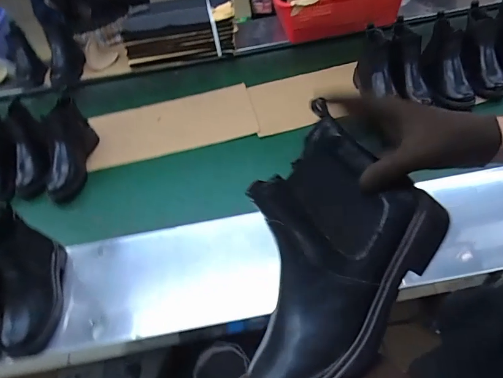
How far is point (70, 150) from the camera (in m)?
0.928
